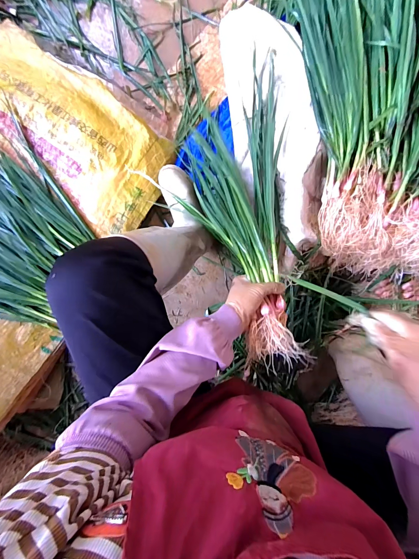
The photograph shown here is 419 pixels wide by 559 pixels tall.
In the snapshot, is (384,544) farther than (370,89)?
No

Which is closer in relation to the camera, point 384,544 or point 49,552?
point 49,552

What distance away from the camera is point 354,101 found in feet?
1.613

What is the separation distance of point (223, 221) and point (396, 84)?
38.8 centimetres

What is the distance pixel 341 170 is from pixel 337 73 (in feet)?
0.592

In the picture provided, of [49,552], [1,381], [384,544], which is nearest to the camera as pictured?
[49,552]

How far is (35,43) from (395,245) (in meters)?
0.955

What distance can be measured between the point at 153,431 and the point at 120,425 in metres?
0.057

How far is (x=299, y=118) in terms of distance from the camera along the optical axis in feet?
1.772

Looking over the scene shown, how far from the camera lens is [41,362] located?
2.266ft

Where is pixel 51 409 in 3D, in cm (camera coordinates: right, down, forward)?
(-43.0, 35.3, 74.2)

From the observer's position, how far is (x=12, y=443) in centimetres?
72.1

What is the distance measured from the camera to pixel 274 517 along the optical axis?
8.11 inches

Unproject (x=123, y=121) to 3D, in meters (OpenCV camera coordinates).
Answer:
(-0.215, -0.396, 0.684)

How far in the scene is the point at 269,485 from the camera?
229mm

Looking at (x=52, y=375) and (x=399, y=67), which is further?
(x=52, y=375)

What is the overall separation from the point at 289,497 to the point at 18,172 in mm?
851

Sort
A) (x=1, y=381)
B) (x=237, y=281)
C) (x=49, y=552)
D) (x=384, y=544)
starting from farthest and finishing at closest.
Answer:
(x=1, y=381)
(x=237, y=281)
(x=384, y=544)
(x=49, y=552)

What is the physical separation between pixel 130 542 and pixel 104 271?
0.255 meters

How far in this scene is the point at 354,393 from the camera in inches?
23.85

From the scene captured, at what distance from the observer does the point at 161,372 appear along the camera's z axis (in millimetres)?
359

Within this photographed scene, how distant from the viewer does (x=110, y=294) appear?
0.340 metres

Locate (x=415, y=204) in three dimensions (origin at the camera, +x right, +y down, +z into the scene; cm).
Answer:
(38.5, -14.0, 51.0)
